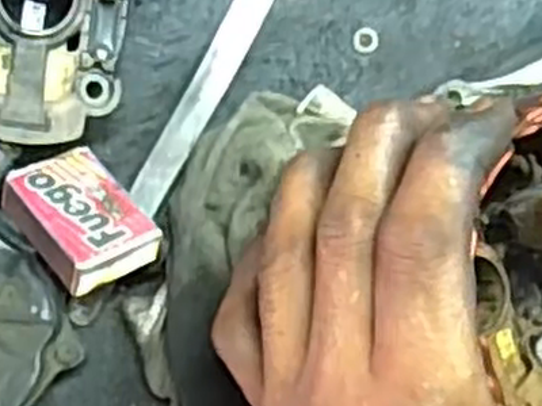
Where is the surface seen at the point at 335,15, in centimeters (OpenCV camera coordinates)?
(2.5, -7.3, 38.2)

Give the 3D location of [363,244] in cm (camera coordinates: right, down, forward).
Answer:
(2.3, 1.0, 24.8)

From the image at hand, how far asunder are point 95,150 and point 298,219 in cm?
13.9

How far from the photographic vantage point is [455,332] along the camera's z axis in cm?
23.4

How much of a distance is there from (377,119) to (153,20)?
0.148 metres

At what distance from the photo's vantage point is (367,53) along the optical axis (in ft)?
1.266

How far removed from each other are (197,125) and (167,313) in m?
0.074

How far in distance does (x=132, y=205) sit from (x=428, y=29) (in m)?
0.134

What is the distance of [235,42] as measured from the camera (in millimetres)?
375

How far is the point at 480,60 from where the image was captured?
0.387 metres

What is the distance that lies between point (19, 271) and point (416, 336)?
16.3 centimetres

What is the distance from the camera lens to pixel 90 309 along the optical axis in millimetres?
390

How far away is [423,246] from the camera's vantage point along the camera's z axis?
0.232 m

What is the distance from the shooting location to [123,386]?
15.55 inches

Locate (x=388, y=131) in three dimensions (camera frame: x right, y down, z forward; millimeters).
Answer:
(31, -19, 261)

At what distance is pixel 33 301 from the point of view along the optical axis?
34.2cm

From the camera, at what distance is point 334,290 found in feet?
0.820
